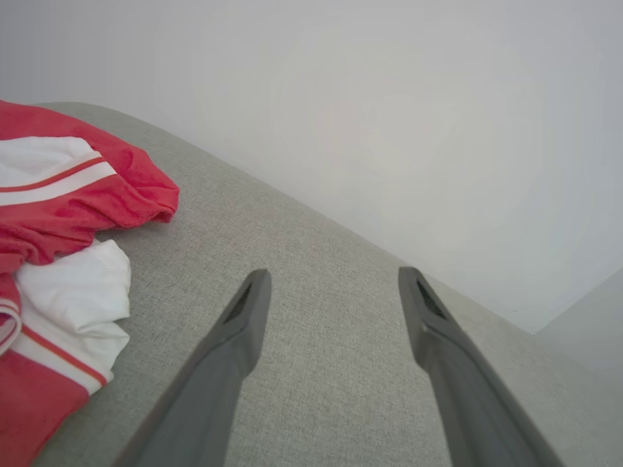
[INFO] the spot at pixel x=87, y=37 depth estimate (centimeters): 52.6
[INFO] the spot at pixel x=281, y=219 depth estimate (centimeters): 35.3
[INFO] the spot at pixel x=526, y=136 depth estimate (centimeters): 52.3
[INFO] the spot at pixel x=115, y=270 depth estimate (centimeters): 20.1
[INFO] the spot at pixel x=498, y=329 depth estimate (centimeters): 36.8
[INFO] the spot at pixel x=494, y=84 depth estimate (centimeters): 48.3
